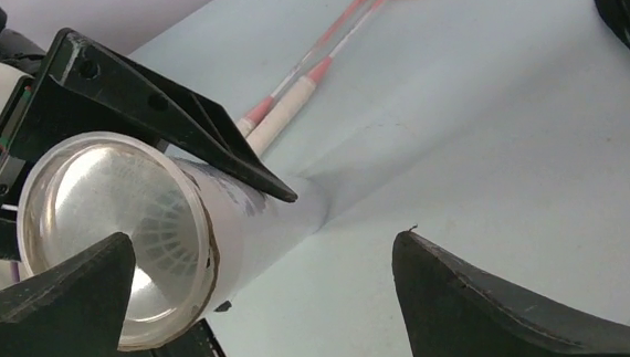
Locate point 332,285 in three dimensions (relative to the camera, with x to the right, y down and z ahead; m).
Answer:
(0.016, 0.111, 0.498)

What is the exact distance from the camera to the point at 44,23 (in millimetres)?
650

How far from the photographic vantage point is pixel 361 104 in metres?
0.598

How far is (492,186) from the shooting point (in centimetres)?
52.4

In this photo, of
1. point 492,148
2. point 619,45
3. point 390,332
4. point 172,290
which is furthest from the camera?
point 619,45

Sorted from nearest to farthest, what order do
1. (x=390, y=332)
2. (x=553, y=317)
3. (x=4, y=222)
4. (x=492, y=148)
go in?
(x=553, y=317) < (x=4, y=222) < (x=390, y=332) < (x=492, y=148)

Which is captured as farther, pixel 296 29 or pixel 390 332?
pixel 296 29

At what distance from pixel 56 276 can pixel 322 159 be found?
477 mm

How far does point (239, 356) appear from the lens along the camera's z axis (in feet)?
1.566

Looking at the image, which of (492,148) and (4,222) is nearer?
(4,222)

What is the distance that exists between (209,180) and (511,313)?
11.5cm

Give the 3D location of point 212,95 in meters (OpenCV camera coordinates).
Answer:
(-0.141, -0.114, 0.644)

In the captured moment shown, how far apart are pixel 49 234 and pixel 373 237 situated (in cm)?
39.9

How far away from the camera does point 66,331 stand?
0.095 m

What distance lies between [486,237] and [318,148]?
20.9 centimetres

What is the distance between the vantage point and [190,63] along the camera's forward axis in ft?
2.230

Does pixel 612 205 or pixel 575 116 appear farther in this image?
pixel 575 116

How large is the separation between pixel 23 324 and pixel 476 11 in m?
0.660

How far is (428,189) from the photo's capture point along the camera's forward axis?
0.533m

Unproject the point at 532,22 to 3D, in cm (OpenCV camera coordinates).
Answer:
(26.4, -19.1, 61.4)

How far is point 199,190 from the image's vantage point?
0.147 m

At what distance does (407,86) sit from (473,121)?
9.0 centimetres

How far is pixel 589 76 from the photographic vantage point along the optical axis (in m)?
0.567
